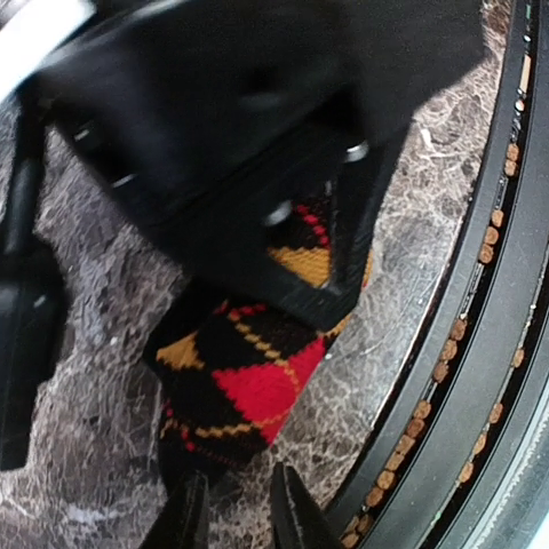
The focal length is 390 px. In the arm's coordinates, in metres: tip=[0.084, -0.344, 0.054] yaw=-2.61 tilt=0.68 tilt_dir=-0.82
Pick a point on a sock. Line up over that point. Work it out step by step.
Sock: pixel (233, 363)
Where the gripper would land: (247, 468)
Gap right in the picture ≈ -0.001 m
Gap up in the picture ≈ 0.031 m
Picture right, in the arm's axes = (cos(yaw), sin(yaw)) = (cos(-2.61), sin(-2.61)) = (-0.862, -0.507)
Picture up, in the arm's axes = (-sin(yaw), cos(yaw)) = (0.507, -0.862)
Move = gap right × picture right + gap up × picture up = -0.001 × (-0.862, -0.507) + 0.031 × (0.507, -0.862) = (0.017, -0.026) m
Target = tip + move = (0.084, -0.344) + (0.017, -0.026) = (0.101, -0.370) m
Distance to move = √(0.017² + (-0.026)²) = 0.031 m
Lined up before the move (within 0.02 m)? 0.031 ≥ 0.02, so no
